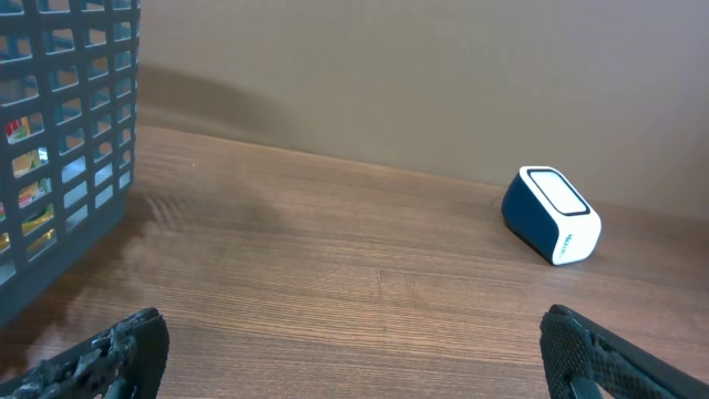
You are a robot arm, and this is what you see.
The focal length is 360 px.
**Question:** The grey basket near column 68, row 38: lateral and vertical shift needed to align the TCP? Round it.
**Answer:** 20 centimetres to the left, 6 centimetres up

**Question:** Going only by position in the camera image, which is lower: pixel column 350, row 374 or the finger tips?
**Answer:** pixel column 350, row 374

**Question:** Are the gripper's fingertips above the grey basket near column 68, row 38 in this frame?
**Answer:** no

